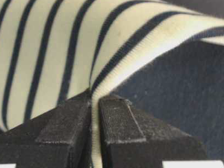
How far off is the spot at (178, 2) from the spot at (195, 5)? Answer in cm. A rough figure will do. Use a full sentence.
The real-world distance between the spot at (195, 5) and the spot at (178, 2) is approximately 1 cm.
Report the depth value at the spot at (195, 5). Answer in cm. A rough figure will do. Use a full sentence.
Seen from the camera, the spot at (195, 5) lies at a depth of 22 cm.
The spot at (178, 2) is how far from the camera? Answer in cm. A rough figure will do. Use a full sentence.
The spot at (178, 2) has a depth from the camera of 22 cm.
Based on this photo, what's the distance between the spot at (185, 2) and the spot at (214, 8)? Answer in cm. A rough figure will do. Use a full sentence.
In the real scene, the spot at (185, 2) and the spot at (214, 8) are separated by 2 cm, point to point.
